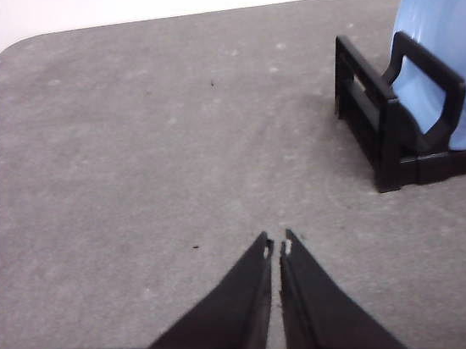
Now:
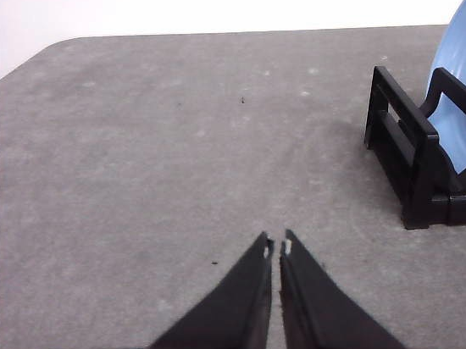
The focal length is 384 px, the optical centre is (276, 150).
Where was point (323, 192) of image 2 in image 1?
[297, 166]
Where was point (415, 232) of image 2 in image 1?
[388, 194]
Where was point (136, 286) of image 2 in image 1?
[120, 279]
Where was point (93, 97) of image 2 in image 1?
[59, 96]
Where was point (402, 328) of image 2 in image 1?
[380, 286]
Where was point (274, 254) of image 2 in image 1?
on the gripper
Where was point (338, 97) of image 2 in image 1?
[307, 70]
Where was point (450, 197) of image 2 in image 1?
[418, 158]
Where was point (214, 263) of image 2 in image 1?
[196, 248]
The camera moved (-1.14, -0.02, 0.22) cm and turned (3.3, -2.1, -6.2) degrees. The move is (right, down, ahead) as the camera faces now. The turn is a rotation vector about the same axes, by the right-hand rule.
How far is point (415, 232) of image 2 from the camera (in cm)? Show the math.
In image 1: (388, 194)
Lens distortion: small
Corrected for the turn = (388, 194) rotated by (-3.3, 2.1, 6.2) degrees = (398, 230)
Shift in x = 398 − 415 = -17 px
Pixels from centre = 398 − 276 = 122 px
Depth = (focal length × move right − pixels from centre × move ahead) ÷ shift = (384 × (-1.14) − 122 × 0.22) ÷ (-17) = (-437.76 − 26.84) ÷ (-17) = -464.6 ÷ (-17) = 27.3 cm
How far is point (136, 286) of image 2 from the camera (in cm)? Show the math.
In image 1: (120, 279)
Lens distortion: small
Corrected for the turn = (120, 279) rotated by (-3.3, 2.1, 6.2) degrees = (119, 285)
Shift in x = 119 − 136 = -17 px
Pixels from centre = 119 − 276 = -157 px
Depth = (focal length × move right − pixels from centre × move ahead) ÷ shift = (384 × (-1.14) − (-157) × 0.22) ÷ (-17) = (-437.76 − (-34.54)) ÷ (-17) = -403.22 ÷ (-17) = 23.7 cm
